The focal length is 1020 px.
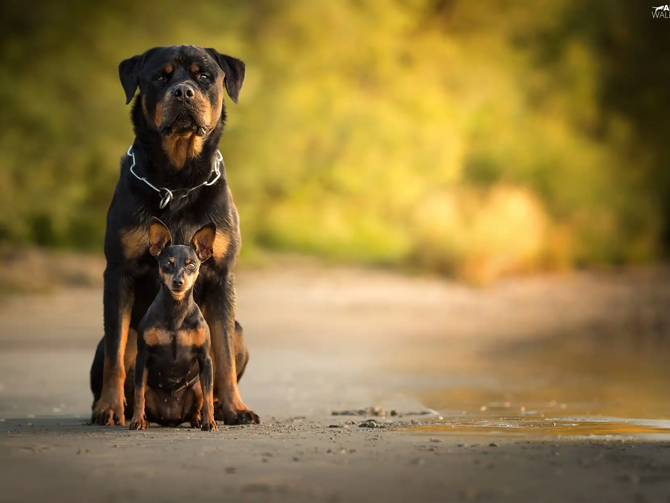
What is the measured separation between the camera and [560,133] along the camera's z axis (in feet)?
69.4

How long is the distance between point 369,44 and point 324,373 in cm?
1444

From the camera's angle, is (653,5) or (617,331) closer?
(617,331)

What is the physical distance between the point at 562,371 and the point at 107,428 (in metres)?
5.40

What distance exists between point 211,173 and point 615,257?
48.5 ft

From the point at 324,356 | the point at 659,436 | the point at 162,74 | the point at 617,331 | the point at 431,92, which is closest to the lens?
the point at 659,436

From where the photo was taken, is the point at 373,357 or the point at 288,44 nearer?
the point at 373,357

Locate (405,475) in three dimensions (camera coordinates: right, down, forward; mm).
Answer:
(261, 828, 3765)

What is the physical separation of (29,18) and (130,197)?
43.1 feet

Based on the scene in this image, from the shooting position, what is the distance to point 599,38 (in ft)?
80.2

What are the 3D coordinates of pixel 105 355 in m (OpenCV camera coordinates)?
(-1.31, 0.59, 5.76)

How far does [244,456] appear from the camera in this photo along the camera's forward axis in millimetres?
4172

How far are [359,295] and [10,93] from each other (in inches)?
266

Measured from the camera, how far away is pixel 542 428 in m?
5.30

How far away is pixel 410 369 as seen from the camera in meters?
9.60

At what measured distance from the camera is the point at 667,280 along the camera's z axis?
59.9ft

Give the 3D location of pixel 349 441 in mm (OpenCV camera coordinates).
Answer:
(67, 868, 4638)

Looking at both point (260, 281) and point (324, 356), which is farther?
point (260, 281)

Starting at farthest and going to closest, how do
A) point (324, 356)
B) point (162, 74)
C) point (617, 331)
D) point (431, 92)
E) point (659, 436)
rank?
point (431, 92), point (617, 331), point (324, 356), point (162, 74), point (659, 436)

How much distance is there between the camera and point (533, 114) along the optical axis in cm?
2194

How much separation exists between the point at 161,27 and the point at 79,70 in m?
1.82

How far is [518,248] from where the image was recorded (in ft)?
57.3

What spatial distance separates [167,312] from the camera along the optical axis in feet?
17.6
